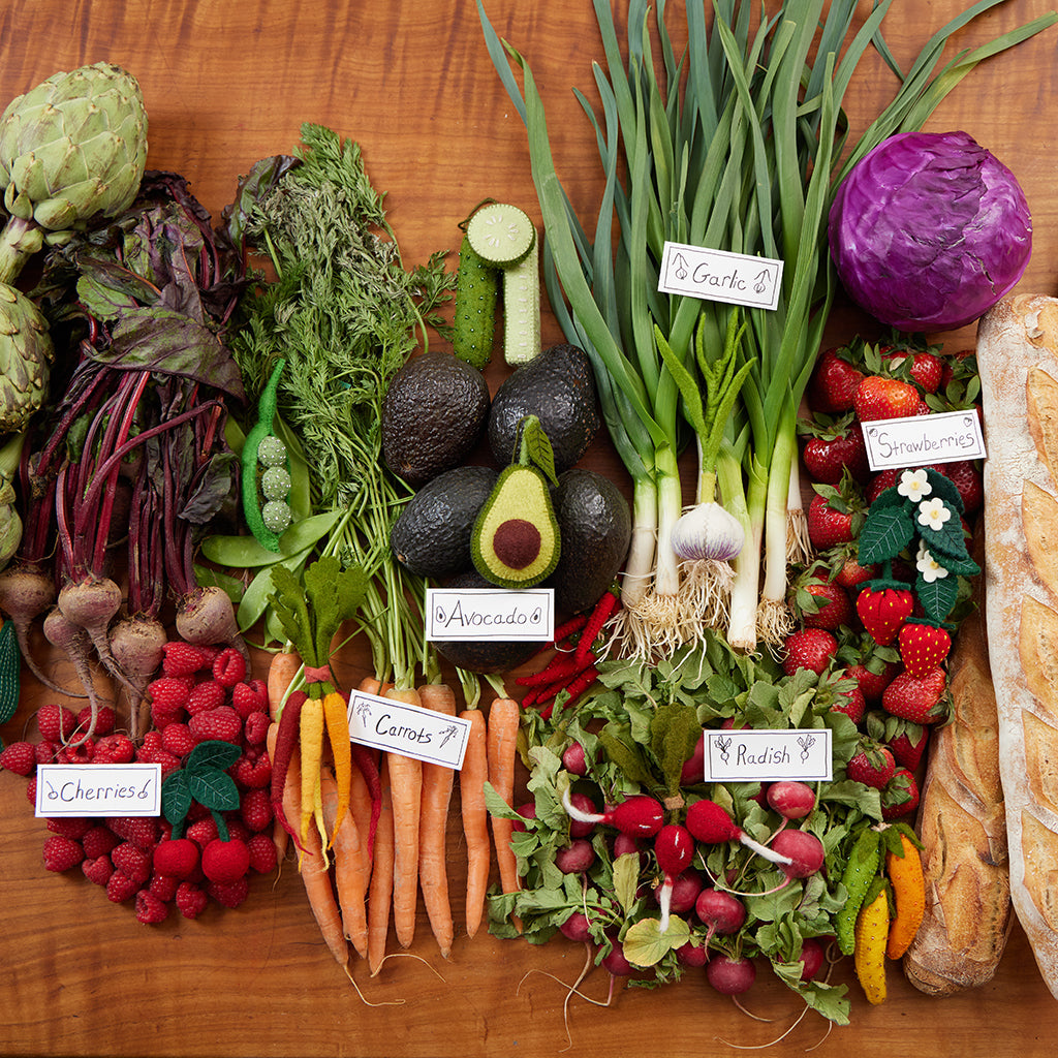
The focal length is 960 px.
Depth of the label reading radish at 768,754 from the viewer (inches)?
Answer: 25.7 inches
depth of the orange carrot at 436,826
I need it in inches.
Answer: 27.6 inches
how far away is the purple cabbage from the camera in this shot
I need it in inches.
Answer: 25.1 inches
Which is closest to the camera between the spot at pixel 85,41 and the avocado at 588,538?
Answer: The avocado at 588,538
What's the spatial distance between the label reading radish at 768,754 and the orange carrot at 436,826 (inches)?
Answer: 9.7 inches
Give an estimate of the distance between the label reading avocado at 490,614 and the avocado at 588,538. I need it in inches.
Answer: 3.3 inches
Give me the range from the camera to the label reading avocado at 490,614. I need it in inches.
Answer: 25.4 inches
What distance is the spot at pixel 908,524 from the camera at (inches)?
Answer: 25.8 inches
